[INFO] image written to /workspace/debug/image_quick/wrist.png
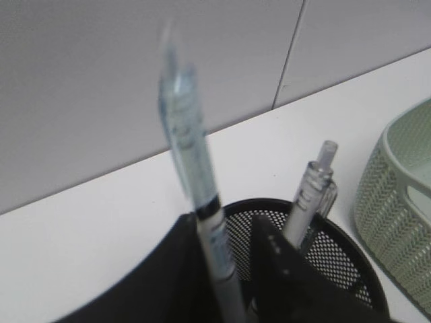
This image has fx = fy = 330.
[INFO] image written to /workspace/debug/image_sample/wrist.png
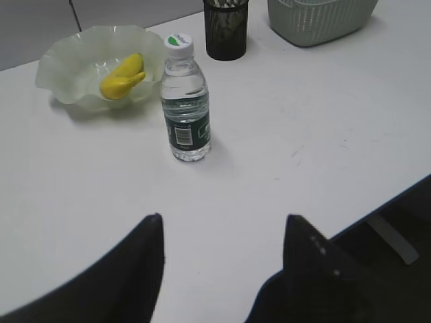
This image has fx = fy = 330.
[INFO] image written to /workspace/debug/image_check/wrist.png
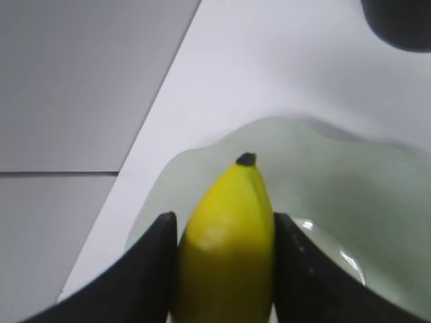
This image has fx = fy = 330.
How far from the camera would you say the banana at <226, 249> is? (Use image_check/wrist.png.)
About 96 millimeters
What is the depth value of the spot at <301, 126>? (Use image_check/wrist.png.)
About 230 millimeters
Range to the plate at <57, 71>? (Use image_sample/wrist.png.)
About 559 millimeters
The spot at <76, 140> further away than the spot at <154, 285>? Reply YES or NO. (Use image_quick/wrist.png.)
YES
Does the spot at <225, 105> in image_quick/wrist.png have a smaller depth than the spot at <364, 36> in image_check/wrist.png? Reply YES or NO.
NO
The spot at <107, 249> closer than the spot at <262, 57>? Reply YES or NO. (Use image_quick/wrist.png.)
YES
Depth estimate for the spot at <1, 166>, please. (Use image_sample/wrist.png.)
About 467 millimeters
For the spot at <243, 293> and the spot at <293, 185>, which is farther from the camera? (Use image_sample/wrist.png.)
The spot at <293, 185>
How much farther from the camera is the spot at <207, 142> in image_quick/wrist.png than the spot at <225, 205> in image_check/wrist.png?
217 millimeters
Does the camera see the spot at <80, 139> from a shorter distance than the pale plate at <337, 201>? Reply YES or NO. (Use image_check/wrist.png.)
NO
